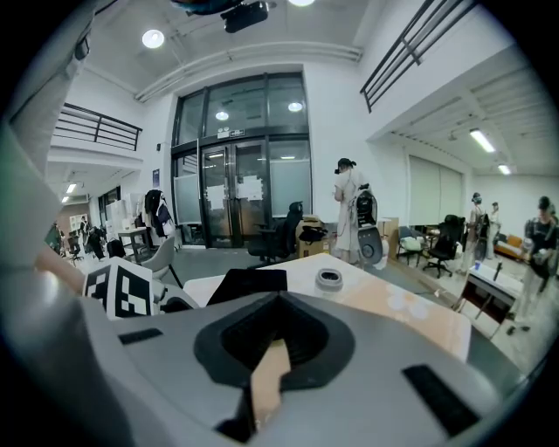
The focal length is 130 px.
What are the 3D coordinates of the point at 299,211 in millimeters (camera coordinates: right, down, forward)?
(245, -192, 1727)

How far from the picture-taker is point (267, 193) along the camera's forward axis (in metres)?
2.727

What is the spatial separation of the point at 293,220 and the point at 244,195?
1535 millimetres

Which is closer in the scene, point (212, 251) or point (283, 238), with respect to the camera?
point (283, 238)

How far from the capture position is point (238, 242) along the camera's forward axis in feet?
9.770

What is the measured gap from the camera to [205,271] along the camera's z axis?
77.37 inches

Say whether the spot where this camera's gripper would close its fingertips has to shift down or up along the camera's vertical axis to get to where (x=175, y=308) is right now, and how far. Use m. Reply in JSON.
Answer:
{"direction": "down", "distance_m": 0.077}

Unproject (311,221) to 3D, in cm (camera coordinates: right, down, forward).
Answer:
(53.9, -8.6, 227.5)

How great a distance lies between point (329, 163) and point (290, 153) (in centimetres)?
87.1

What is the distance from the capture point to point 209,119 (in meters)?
2.499

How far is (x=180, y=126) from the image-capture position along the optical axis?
8.325 ft

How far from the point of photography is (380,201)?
2372mm

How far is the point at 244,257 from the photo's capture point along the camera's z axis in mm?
2498

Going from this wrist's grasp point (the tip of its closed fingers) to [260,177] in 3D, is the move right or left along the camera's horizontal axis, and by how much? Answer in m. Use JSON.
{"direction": "left", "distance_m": 0.416}

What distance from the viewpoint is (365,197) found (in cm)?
131.7

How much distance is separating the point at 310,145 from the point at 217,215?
2535 mm

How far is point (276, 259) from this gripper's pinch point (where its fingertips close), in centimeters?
194.7

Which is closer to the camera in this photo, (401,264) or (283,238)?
(283,238)

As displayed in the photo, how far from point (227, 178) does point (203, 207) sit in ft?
2.935

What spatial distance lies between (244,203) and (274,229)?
1.434 m

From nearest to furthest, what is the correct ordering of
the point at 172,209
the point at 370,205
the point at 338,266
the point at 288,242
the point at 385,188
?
the point at 338,266, the point at 370,205, the point at 288,242, the point at 385,188, the point at 172,209

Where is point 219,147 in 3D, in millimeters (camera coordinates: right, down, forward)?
(-1380, -1776, 2577)

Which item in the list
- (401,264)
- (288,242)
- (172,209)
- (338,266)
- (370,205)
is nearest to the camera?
(338,266)

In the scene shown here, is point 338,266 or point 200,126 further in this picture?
point 200,126

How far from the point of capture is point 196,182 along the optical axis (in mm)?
2768

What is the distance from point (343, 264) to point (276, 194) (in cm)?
239.8

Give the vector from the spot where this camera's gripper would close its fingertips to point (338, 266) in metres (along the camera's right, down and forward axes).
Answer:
(0.266, 0.129, 0.445)
